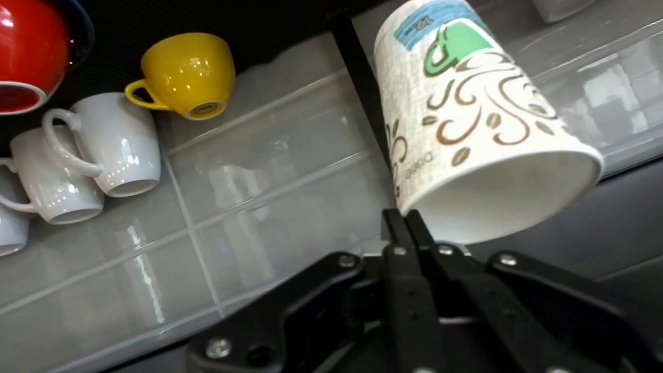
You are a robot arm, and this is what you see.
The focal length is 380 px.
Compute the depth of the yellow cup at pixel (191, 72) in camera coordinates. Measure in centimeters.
37.4 centimeters
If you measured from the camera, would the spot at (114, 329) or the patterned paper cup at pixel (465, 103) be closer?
the patterned paper cup at pixel (465, 103)
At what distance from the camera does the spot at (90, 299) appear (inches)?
19.9 inches
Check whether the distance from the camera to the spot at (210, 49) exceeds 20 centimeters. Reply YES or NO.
YES
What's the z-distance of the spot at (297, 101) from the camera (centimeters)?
46.6 centimeters
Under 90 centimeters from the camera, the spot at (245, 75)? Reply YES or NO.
YES
